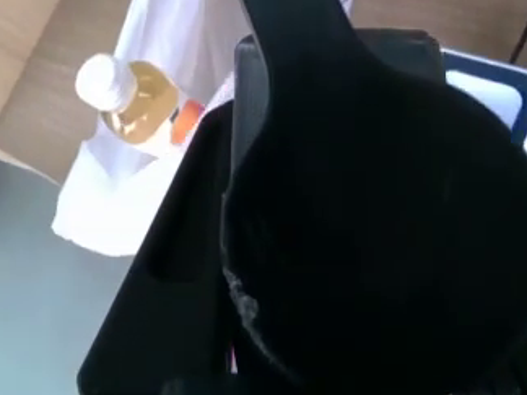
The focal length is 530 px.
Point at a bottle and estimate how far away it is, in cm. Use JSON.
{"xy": [148, 111], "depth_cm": 40.4}
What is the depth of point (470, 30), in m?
0.467
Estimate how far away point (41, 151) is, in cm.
66.3
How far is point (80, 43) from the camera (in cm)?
71.0
